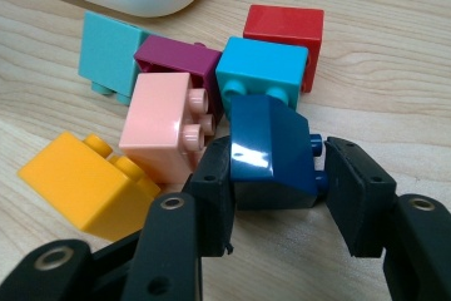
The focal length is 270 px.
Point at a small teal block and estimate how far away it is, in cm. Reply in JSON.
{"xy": [262, 65], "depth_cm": 9.9}
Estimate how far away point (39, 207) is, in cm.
11.0
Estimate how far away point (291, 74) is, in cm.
9.7
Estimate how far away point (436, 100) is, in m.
0.13
